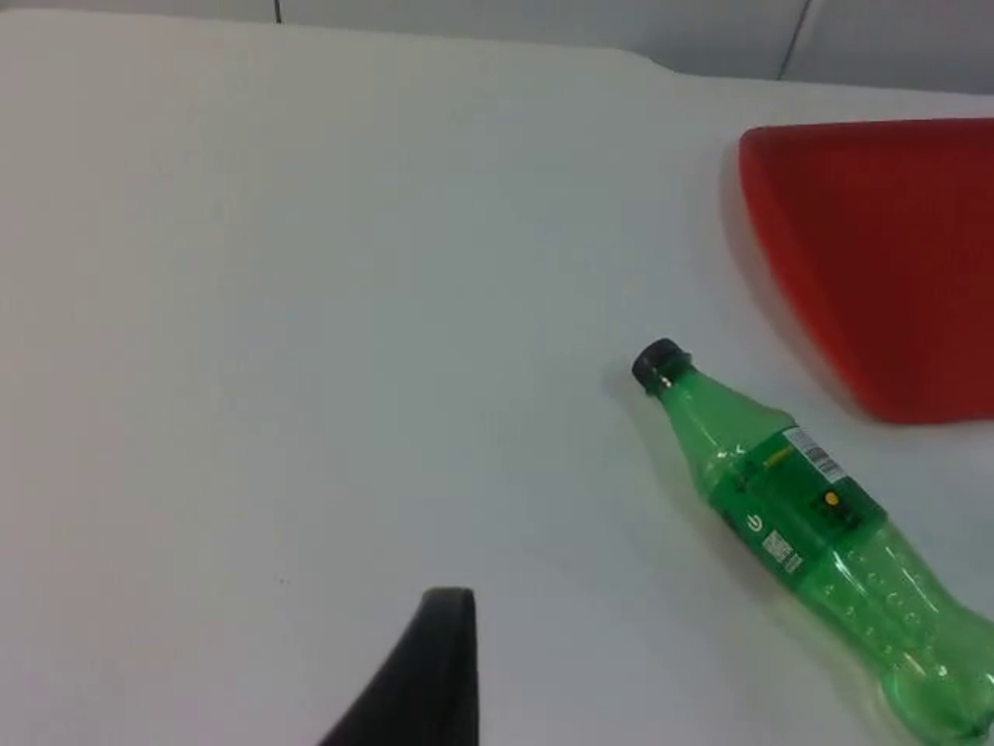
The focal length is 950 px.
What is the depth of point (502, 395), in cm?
52.6
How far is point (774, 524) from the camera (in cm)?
44.3
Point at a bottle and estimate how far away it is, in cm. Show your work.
Position in the image: (799, 512)
Opposite edges: (778, 577), (868, 496)
Span in the image = sqrt((868 - 778)^2 + (577 - 496)^2) = 121 px
Real span ≈ 5.6 cm
Depth = focal length * real span / span in the image = 950 * 5.6 / 121 = 44.0 cm
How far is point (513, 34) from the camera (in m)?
0.725
